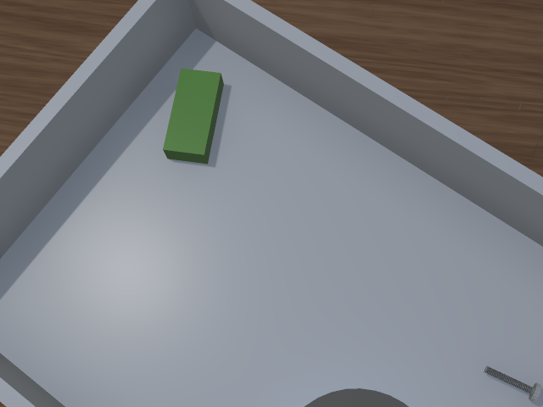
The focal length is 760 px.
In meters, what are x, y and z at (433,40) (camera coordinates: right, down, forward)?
(0.124, -0.126, 0.587)

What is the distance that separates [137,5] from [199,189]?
0.136 m

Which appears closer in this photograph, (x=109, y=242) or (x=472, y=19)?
(x=109, y=242)

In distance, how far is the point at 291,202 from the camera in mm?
550

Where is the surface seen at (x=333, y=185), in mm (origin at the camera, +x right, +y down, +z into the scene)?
(45, -13, 552)

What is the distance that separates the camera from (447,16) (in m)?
0.593

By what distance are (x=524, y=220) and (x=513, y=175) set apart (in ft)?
0.175

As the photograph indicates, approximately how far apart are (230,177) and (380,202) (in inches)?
4.35

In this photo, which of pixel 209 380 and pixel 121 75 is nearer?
pixel 209 380

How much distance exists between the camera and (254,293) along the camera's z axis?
53.0cm

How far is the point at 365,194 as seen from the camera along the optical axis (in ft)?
1.798

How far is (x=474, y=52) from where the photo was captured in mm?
582

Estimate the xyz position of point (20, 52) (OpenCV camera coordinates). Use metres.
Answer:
(-0.200, -0.121, 0.608)

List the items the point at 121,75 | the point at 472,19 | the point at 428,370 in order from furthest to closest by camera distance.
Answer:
the point at 472,19, the point at 121,75, the point at 428,370

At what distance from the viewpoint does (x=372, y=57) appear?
0.586m

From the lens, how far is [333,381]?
0.508 meters

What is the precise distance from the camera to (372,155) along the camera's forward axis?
1.829 ft

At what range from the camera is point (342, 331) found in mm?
518

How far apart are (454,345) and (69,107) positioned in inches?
11.94

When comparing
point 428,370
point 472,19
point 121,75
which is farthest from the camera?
point 472,19

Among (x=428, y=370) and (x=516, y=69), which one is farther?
(x=516, y=69)

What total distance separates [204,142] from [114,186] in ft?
0.247

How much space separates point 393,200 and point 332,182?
46mm
